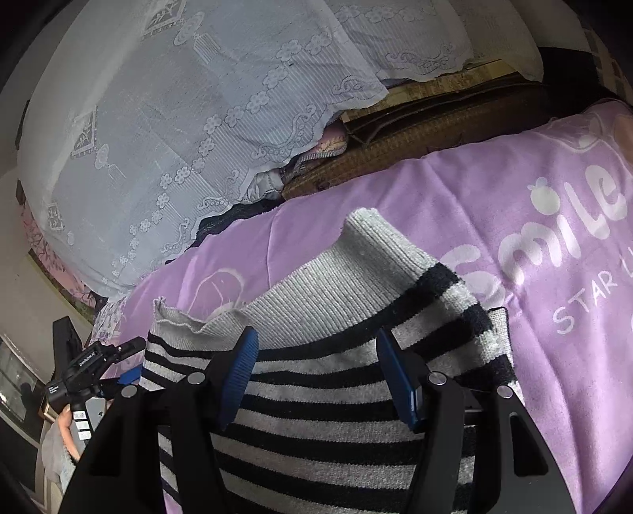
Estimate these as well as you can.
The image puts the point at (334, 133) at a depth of 18 in.
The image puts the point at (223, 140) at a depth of 18 in.
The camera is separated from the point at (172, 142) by 18 in.
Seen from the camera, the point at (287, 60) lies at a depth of 12 in.
